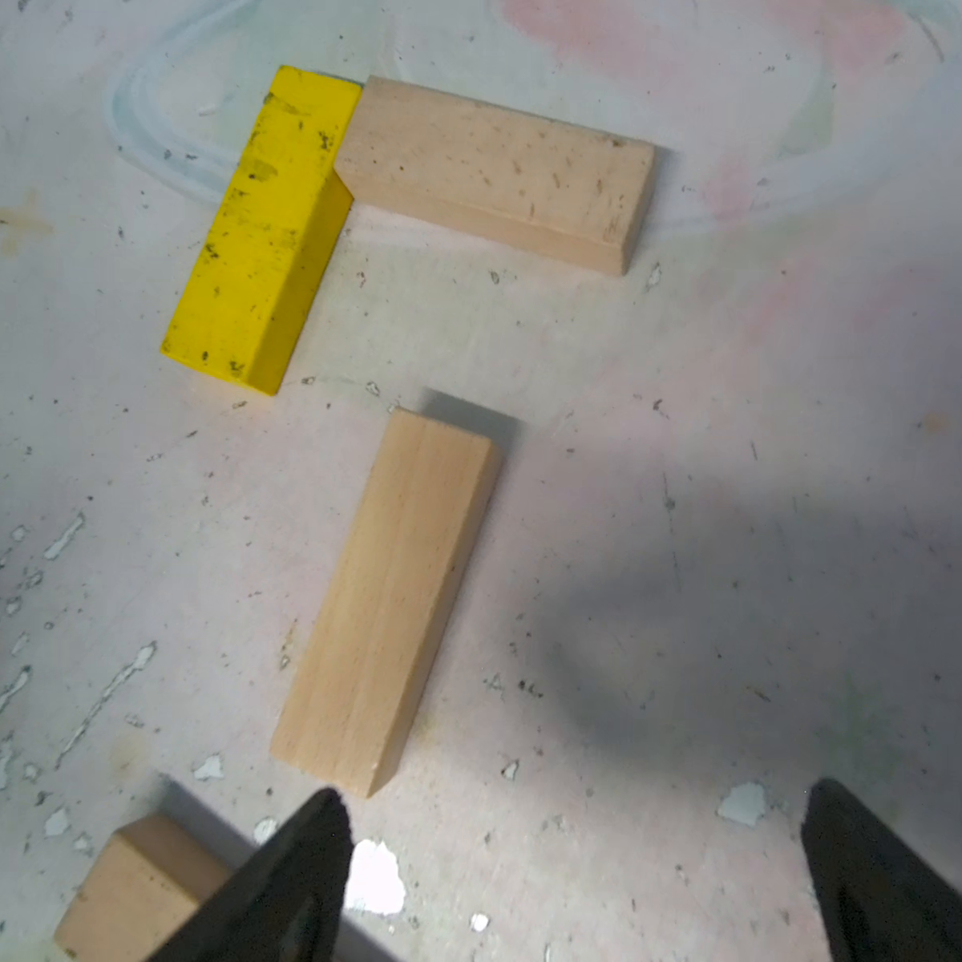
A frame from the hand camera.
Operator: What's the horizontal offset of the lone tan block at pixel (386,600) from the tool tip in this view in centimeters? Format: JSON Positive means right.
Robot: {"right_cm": -4.8}
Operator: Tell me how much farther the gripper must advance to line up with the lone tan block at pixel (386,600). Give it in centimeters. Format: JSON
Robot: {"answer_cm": 5.5}
